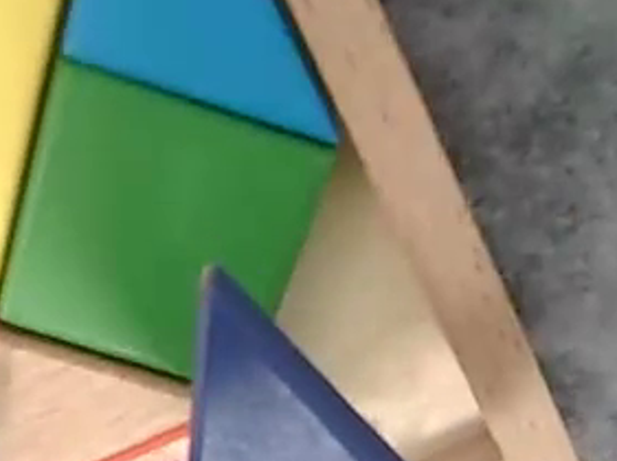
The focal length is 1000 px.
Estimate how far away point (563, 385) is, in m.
0.15
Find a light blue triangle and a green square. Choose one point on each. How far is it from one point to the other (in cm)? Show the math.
Light blue triangle: pixel (176, 9), depth ≈ 12.6 cm
Green square: pixel (152, 185), depth ≈ 13.6 cm
Gap in the image plane ≈ 2.1 cm
Depth gap = 13.6 − 12.6 = 1.0 cm
Straight-line distance = √(gap in the image plane² + depth gap²) = √(2.1² + 1.0²) = 2.3 cm
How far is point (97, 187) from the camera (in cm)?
13.7
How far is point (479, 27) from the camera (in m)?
0.13
